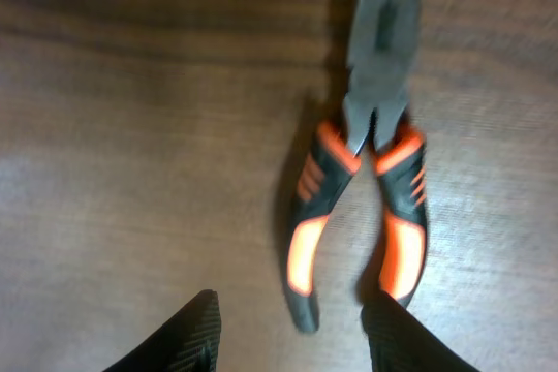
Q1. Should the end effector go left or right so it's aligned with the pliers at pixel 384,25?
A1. right

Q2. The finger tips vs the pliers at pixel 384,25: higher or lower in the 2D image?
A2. lower

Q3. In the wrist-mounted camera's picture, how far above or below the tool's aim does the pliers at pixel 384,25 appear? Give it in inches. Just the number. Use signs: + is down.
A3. -2.9

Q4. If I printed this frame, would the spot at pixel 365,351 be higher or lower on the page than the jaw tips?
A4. lower

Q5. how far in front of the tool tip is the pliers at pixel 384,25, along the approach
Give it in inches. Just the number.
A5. 1.2

